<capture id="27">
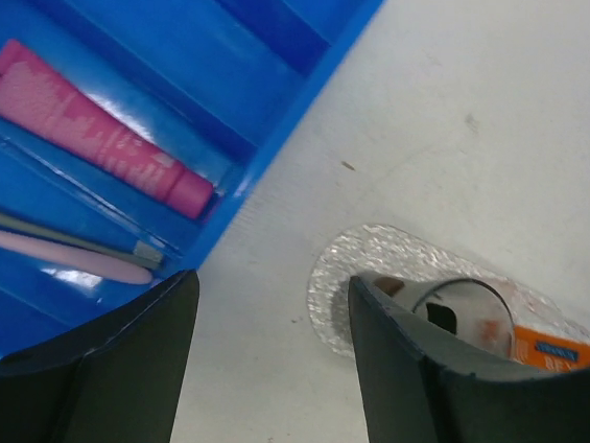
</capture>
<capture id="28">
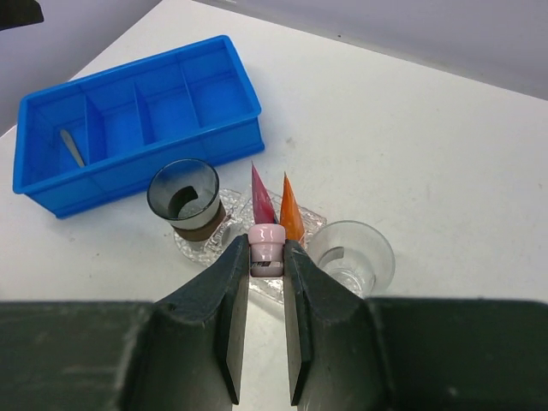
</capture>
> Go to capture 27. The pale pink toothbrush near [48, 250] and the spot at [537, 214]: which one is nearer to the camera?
The pale pink toothbrush near [48, 250] is nearer.
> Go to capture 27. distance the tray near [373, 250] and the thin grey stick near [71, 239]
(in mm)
Just about 226mm.
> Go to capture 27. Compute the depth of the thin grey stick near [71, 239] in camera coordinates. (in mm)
Roughly 260mm from the viewpoint.
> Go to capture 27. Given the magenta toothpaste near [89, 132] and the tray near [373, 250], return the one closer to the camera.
The magenta toothpaste is nearer the lens.
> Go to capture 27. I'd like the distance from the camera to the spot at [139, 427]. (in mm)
It's roughly 92mm from the lens.
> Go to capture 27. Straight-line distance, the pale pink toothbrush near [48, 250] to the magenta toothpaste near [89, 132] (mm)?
Close to 78mm.
